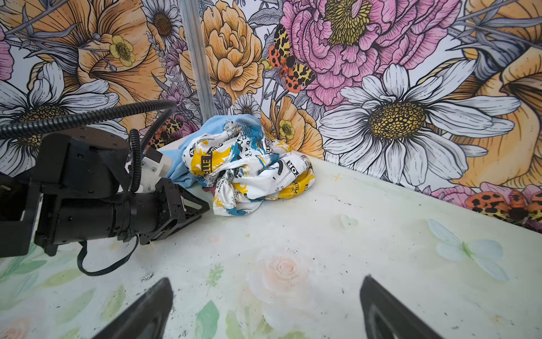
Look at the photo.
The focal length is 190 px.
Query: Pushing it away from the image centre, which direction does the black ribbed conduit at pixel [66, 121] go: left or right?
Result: left
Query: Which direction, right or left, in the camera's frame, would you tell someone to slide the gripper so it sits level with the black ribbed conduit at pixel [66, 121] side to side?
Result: left
